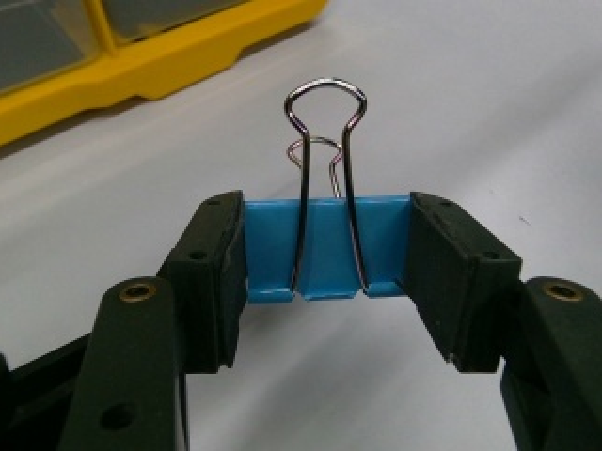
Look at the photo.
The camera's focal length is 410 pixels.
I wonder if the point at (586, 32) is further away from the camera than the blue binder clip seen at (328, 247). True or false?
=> true
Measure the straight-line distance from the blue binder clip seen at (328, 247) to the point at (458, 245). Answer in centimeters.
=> 3.2
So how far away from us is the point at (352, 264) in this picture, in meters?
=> 0.096
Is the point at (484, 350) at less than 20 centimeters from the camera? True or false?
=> true
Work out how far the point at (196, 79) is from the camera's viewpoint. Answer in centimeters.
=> 22.0
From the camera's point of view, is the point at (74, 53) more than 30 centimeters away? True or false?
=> false
